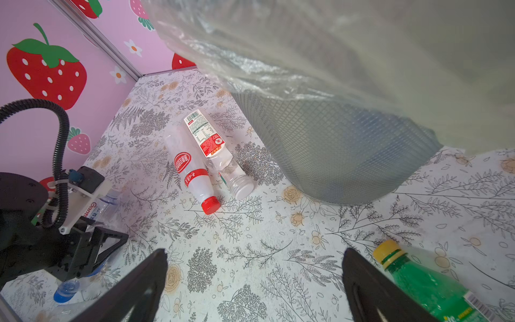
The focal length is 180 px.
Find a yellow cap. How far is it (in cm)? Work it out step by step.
Location: (389, 246)
Opposite edges: (377, 260), (397, 244)
Size in pixels = sqrt((397 - 377)^2 + (260 - 244)^2) = 26 px
Physical size: about 2.9 cm
Distance from the camera = focal length * physical size / size in pixels = 180 * 2.9 / 26 = 20.1 cm
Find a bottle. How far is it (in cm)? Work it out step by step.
Location: (188, 162)
Opposite edges: (180, 176), (203, 163)
Size in pixels = sqrt((203 - 180)^2 + (176 - 163)^2) = 26 px
Physical size: about 5.0 cm
Distance from the camera = focal length * physical size / size in pixels = 180 * 5.0 / 26 = 34.6 cm
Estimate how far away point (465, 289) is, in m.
0.167
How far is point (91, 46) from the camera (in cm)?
63.9
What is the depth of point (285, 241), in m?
0.278
